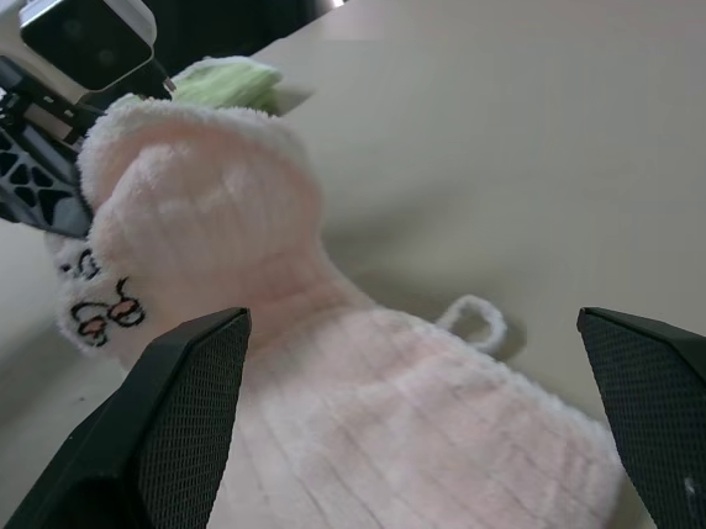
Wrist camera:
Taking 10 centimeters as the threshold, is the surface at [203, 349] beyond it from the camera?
Nope.
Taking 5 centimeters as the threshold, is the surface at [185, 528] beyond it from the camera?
Yep.
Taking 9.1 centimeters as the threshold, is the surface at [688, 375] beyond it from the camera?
Nope.
